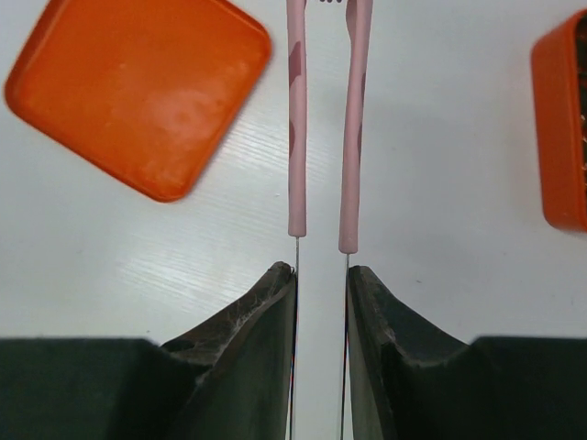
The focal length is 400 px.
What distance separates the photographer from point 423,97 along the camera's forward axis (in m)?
0.355

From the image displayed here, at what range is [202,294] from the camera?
0.384 metres

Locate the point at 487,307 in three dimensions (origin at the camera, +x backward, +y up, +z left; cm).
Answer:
(-36.7, -8.5, -18.8)

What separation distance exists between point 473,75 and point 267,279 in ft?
1.076

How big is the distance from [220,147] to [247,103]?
0.047 m

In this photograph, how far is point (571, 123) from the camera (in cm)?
29.8

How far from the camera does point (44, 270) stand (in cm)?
39.3

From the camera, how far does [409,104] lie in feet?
1.170

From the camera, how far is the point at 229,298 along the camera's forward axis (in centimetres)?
38.3

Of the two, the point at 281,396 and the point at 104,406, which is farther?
the point at 281,396

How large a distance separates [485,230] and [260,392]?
1.149ft

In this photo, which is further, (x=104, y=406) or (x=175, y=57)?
(x=175, y=57)

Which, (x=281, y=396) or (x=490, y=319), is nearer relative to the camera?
(x=281, y=396)

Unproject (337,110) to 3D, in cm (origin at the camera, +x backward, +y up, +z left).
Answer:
(-36.1, 10.1, -4.2)

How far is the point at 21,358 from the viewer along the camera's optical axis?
0.034 meters

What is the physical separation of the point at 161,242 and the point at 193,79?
6.03 inches

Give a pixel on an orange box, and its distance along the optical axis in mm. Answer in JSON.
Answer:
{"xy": [559, 137], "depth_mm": 317}

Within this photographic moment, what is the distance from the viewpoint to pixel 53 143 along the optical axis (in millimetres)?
381
